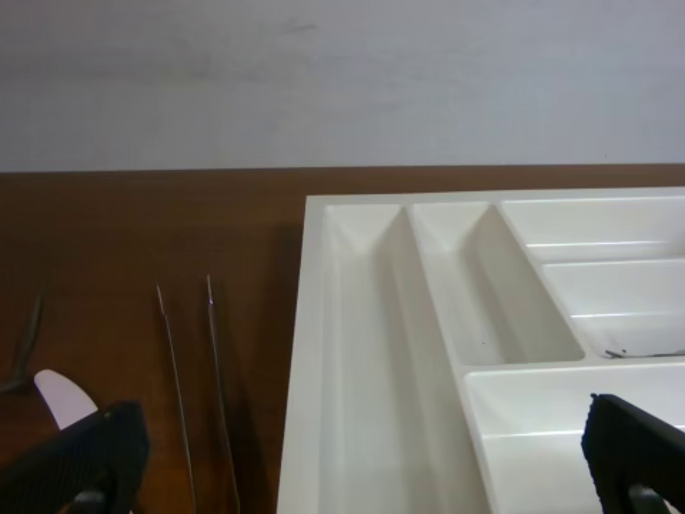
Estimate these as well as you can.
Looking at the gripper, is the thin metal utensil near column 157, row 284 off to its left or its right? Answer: Left.
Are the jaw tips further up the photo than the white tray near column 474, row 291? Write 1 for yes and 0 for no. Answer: 0.
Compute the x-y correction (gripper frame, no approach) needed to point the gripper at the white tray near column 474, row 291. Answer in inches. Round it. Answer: 3 inches right; 5 inches down.
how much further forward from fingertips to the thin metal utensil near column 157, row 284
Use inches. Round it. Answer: 11 inches.
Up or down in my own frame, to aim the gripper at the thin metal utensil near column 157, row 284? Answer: Down.
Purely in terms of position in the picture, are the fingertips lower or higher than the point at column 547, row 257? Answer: Lower.
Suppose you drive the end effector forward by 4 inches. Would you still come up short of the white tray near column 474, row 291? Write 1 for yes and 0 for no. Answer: 1
